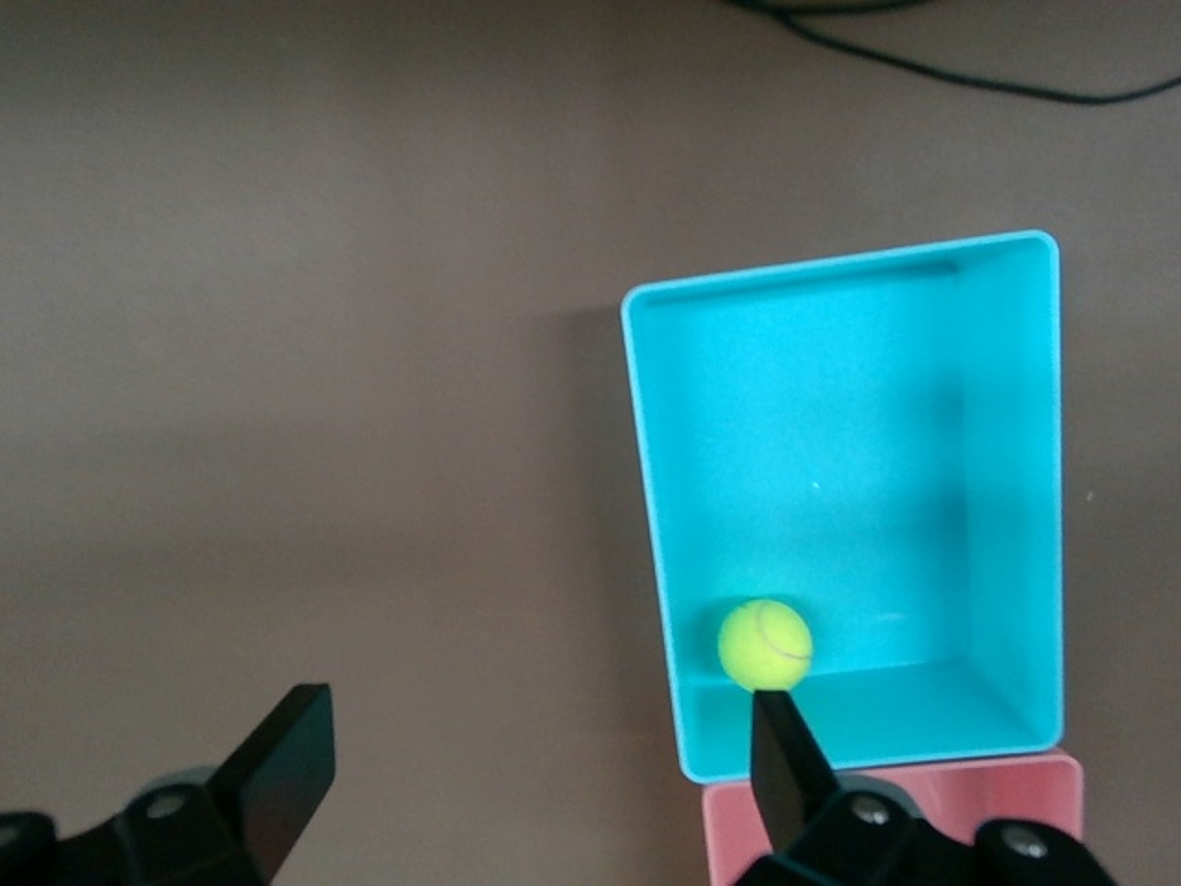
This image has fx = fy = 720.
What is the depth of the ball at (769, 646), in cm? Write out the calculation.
Physical span ≈ 6.5 cm
Opposite edges: (718, 646), (812, 646)
Span in pixels = 812 − 718 = 94 px
Distance = focal length × physical span / span in pixels = 720 × 6.5 / 94 = 49.8 cm
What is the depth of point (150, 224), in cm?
50.0
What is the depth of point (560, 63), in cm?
46.7
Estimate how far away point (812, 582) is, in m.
0.54
